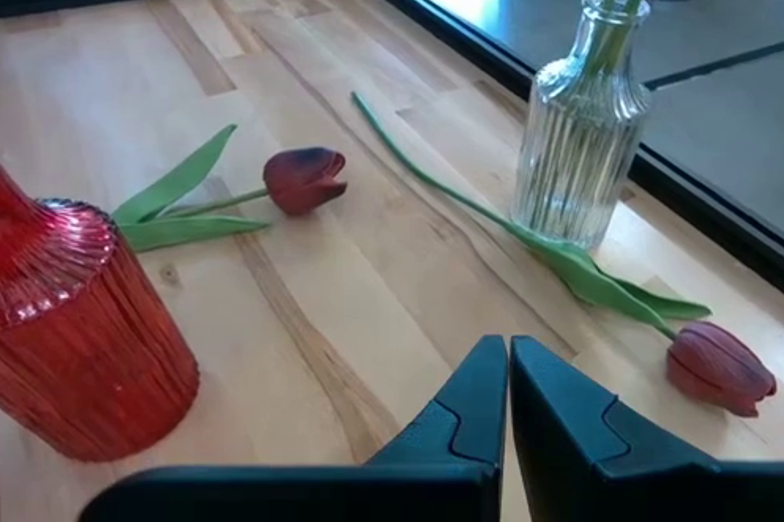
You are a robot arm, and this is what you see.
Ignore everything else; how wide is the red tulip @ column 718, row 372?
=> Probably around 0.030 m.
